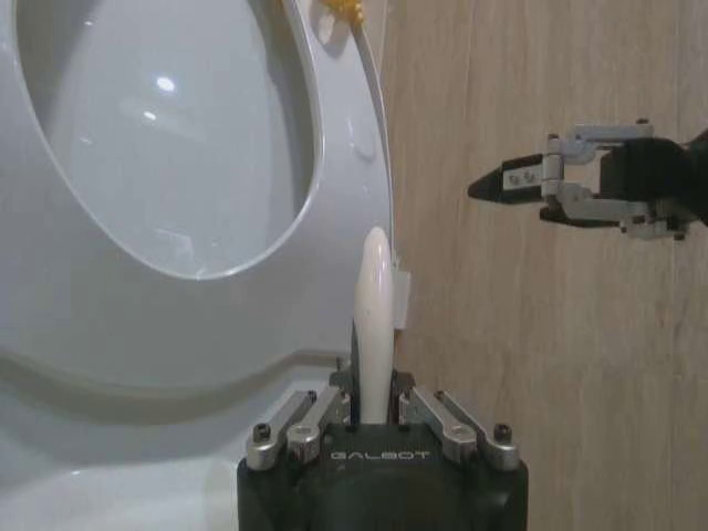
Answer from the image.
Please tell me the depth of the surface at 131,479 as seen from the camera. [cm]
23.8
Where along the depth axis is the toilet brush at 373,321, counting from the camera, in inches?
6.6
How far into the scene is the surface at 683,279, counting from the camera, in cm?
44.2
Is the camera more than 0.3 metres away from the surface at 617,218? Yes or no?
no
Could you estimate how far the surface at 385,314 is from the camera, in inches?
6.7
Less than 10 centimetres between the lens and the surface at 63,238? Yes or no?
no
